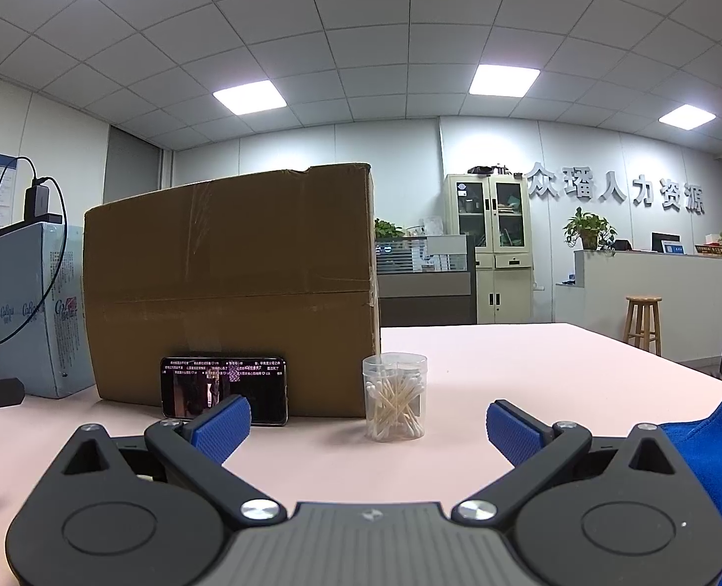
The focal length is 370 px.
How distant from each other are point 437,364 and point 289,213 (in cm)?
37.7

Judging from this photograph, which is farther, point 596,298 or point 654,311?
point 596,298

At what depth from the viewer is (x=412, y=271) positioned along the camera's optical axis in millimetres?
2404

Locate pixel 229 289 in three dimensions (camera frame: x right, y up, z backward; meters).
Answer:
(-0.151, 0.005, -0.408)

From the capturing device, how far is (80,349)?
0.491 meters

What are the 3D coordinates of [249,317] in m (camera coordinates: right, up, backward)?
(-0.126, -0.027, -0.408)

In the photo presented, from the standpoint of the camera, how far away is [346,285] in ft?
1.294

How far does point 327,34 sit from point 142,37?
1.399 meters

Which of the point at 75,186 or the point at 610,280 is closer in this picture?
the point at 610,280

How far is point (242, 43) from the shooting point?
2.276 m

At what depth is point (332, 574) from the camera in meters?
0.040

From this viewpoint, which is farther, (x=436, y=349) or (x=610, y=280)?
(x=610, y=280)

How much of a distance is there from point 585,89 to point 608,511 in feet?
13.594

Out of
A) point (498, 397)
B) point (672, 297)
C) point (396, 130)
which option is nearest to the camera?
point (498, 397)

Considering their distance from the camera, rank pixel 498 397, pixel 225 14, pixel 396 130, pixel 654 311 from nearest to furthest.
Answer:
pixel 498 397 → pixel 225 14 → pixel 654 311 → pixel 396 130

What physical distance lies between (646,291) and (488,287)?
1580mm

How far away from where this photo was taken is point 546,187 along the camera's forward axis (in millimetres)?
3831

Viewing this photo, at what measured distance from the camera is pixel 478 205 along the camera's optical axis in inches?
141.48

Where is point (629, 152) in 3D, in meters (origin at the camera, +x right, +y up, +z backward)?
(3.482, 1.901, -3.656)

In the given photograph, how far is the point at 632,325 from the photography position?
227.2cm

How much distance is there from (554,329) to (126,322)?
952 millimetres

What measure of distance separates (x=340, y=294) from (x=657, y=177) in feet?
17.480

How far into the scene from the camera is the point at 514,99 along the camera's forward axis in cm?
336.6
